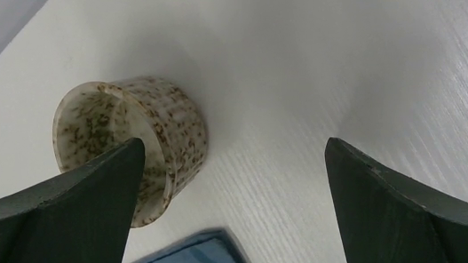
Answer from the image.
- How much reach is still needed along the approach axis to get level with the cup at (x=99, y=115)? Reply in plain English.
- Projected onto the approach axis, the distance from the fingertips to the cup comes to 0.029 meters.
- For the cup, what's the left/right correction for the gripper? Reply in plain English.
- The TCP must translate sideways to align with the cup, by 0.071 meters to the left.
